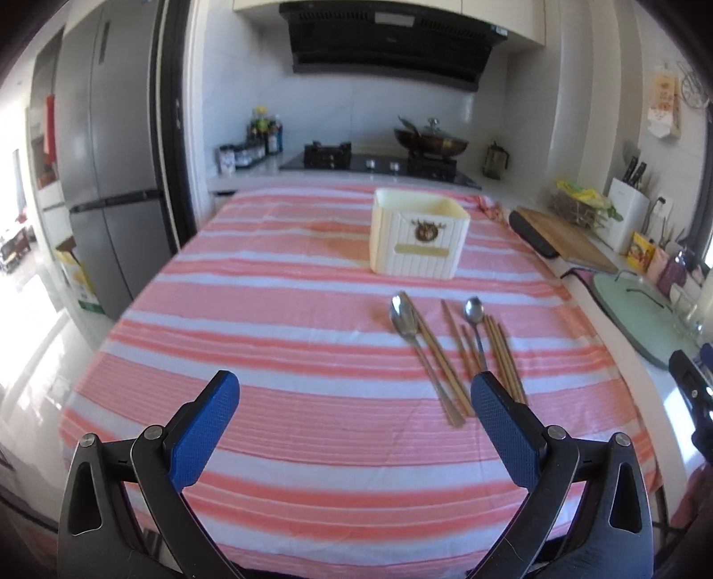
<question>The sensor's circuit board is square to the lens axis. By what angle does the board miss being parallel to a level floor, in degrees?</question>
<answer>53</answer>
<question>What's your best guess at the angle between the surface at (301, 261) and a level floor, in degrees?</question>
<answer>0</answer>
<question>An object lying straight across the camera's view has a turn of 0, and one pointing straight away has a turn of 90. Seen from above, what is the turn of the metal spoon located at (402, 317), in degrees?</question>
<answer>69</answer>
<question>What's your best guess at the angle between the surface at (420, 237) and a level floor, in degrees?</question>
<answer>87</answer>
